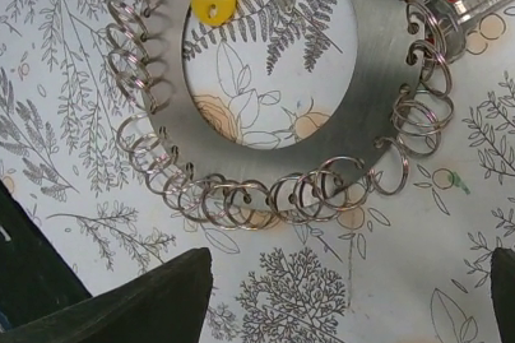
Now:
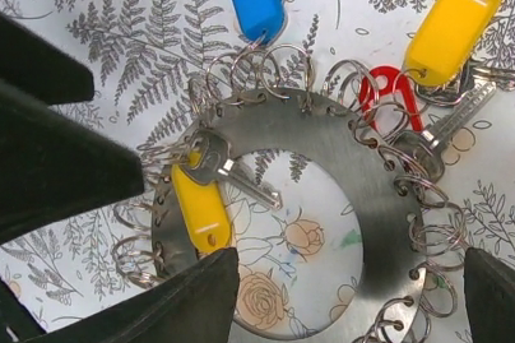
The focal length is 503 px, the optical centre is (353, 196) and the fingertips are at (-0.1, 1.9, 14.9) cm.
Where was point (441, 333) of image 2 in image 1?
[452, 233]
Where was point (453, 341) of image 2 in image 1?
[464, 243]
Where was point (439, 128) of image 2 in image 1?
[472, 3]
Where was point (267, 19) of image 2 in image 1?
out of view
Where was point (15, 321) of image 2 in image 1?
[8, 220]
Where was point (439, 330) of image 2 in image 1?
[449, 230]
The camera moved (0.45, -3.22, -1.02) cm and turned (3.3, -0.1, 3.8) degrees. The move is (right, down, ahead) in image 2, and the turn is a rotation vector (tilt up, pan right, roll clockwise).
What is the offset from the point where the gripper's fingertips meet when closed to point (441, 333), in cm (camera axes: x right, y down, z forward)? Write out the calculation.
Same point in image 1: (452, 233)
Lens distortion: small
With the camera's turn undone = (452, 233) rotated by (-3.3, 0.1, -3.8) degrees = (457, 256)
Parallax in y = 256 - 333 = -77 px
Pixels from centre = 256 - 196 = 60 px
Depth = (focal length × move down - pixels from centre × move ahead) / parallax = (503 × (-3.22) - 60 × (-1.02)) / (-77) = (-1619.66 - (-61.2)) / (-77) = -1558.46 / (-77) = 20.2 cm
Right of the camera = (x - centre x) × depth / focal length = (441 - 353) × 20.2 / 503 = 3.5 cm
Down from the camera = (y - centre y) × depth / focal length = (333 - 196) × 20.2 / 503 = 5.5 cm
Offset = (right, down, depth) - fingertips = (3.5, 5.5, 20.2) - (-0.1, 1.9, 14.9) = (3.6, 3.6, 5.3) cm
Between the fingers? no
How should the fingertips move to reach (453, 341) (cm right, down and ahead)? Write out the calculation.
Same point in image 1: (464, 243)
Lens distortion: small
With the camera's turn undone = (464, 243) rotated by (-3.3, 0.1, -3.8) degrees = (470, 265)
Parallax in y = 265 - 341 = -76 px
Pixels from centre = 265 - 196 = 69 px
Depth = (focal length × move down - pixels from centre × move ahead) / parallax = (503 × (-3.22) - 69 × (-1.02)) / (-76) = (-1619.66 - (-70.38)) / (-76) = -1549.28 / (-76) = 20.4 cm
Right of the camera = (x - centre x) × depth / focal length = (453 - 353) × 20.4 / 503 = 4.1 cm
Down from the camera = (y - centre y) × depth / focal length = (341 - 196) × 20.4 / 503 = 5.9 cm
Offset = (right, down, depth) - fingertips = (4.1, 5.9, 20.4) - (-0.1, 1.9, 14.9) = (4.2, 4.0, 5.5) cm
Between the fingers? no
